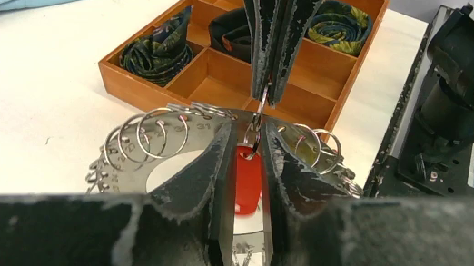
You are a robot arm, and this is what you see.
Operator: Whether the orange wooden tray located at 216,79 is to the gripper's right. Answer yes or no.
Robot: No.
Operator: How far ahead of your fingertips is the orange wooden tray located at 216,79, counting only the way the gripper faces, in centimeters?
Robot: About 21.1 cm.
